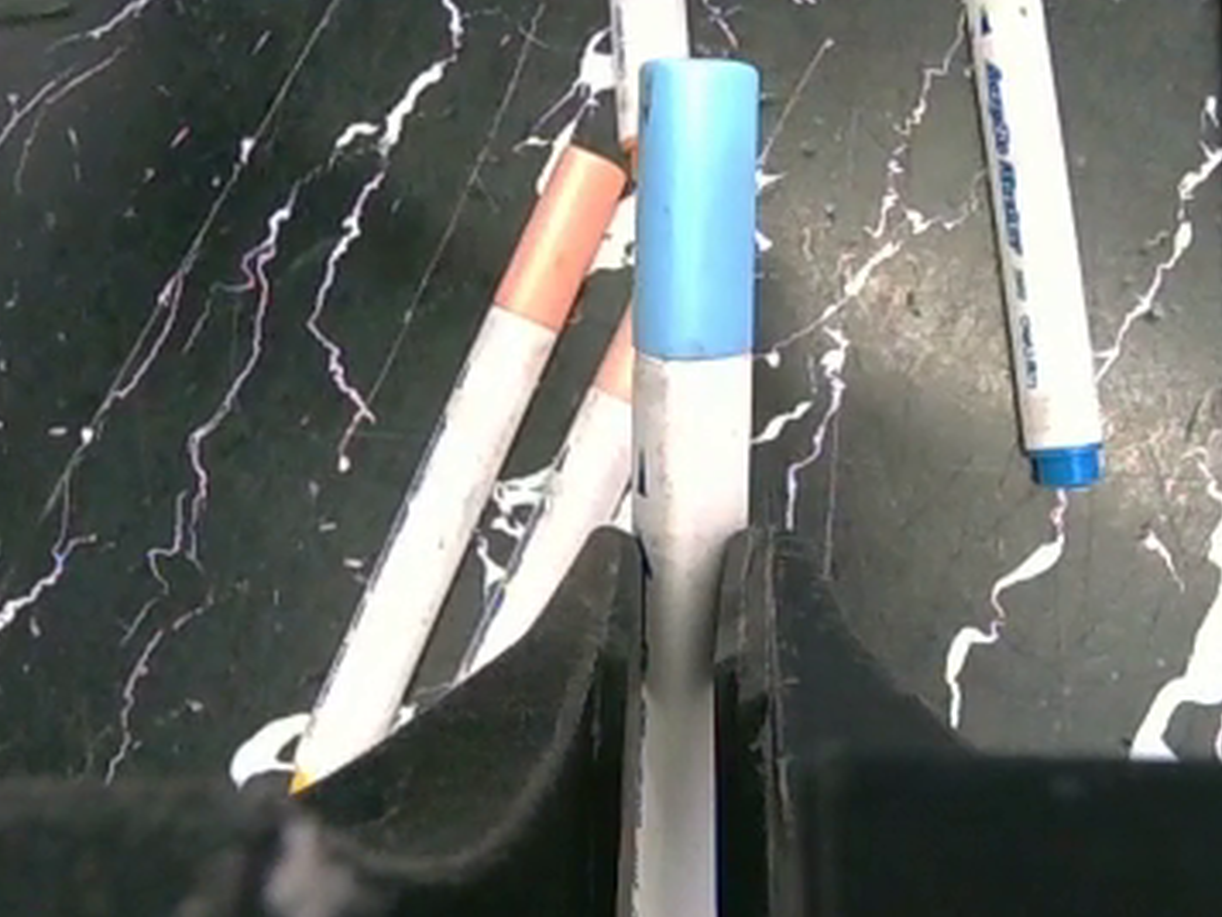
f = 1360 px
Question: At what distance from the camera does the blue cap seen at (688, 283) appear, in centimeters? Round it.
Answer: The depth is 14 cm.

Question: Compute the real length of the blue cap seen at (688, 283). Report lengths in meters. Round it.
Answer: I'd guess 0.03 m.

